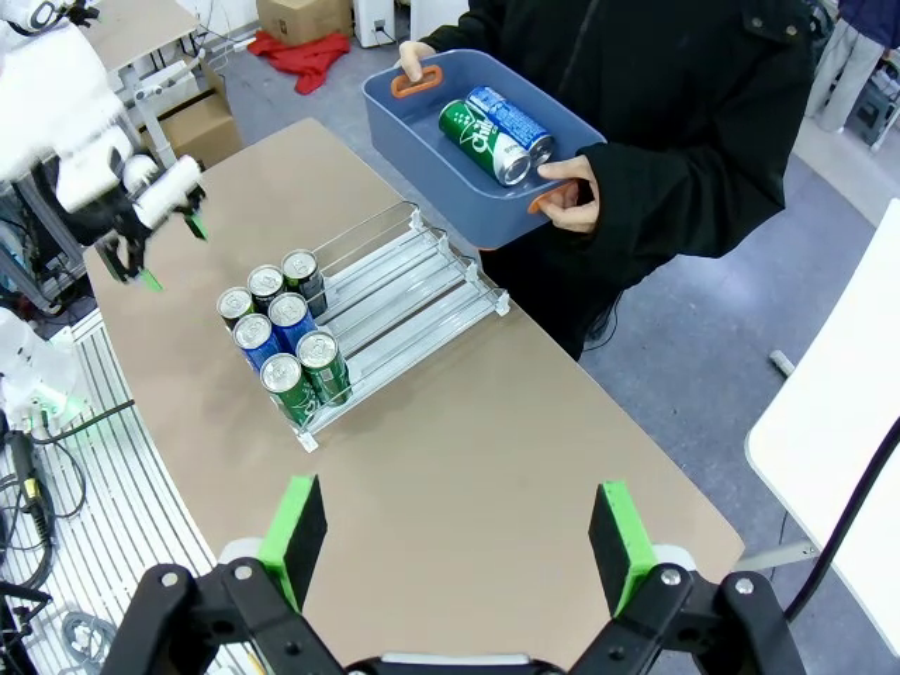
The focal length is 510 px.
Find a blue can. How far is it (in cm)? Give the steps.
Position in the image: (288, 312)
Endpoints: (275, 329), (310, 314)
Size in pixels = sqrt((310 - 275)^2 + (329 - 314)^2) = 38 px
Real size ≈ 4.9 cm
Distance = focal length * real size / size in pixels = 510 * 4.9 / 38 = 65.8 cm
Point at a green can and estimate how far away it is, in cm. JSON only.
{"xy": [464, 123], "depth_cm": 60.6}
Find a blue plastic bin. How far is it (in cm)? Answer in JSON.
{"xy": [488, 211], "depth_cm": 54.1}
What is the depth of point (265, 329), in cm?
61.3
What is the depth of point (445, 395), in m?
0.73
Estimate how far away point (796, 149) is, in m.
2.47
